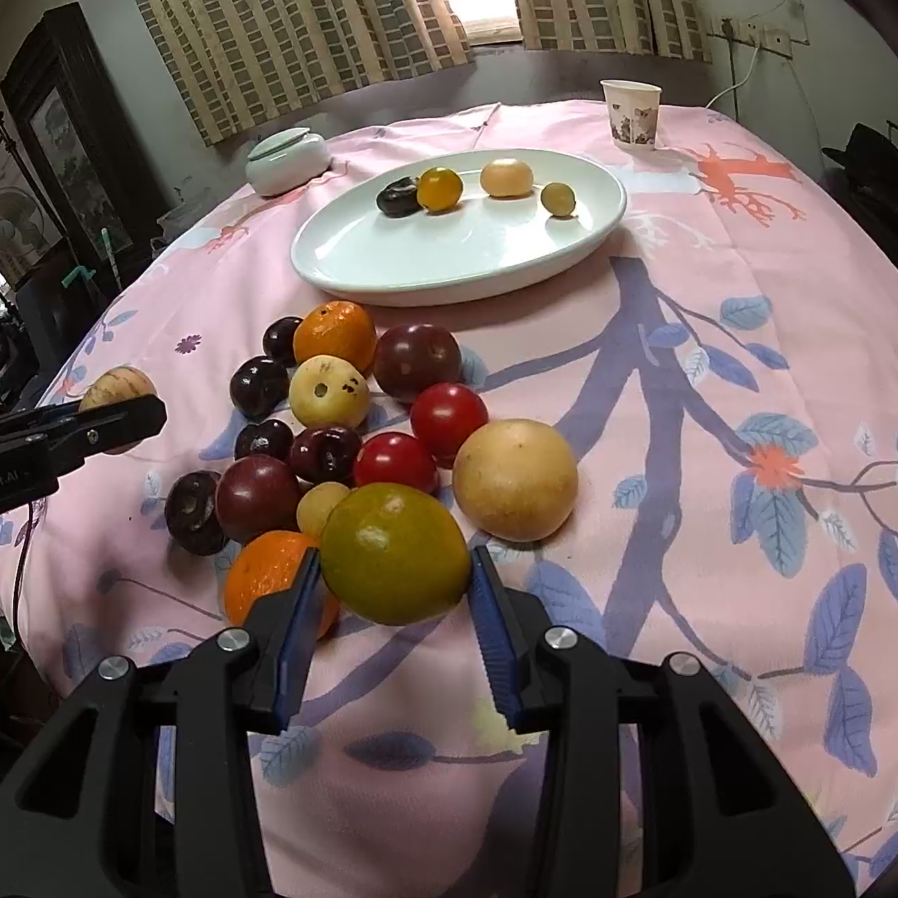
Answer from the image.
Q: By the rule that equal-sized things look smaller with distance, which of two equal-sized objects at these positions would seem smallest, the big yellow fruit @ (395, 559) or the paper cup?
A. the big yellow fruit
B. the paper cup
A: B
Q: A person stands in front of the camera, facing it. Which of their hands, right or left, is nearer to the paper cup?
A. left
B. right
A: A
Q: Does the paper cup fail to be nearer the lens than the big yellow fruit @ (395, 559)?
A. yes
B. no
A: A
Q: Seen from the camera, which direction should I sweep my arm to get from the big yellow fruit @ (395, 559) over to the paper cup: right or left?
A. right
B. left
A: A
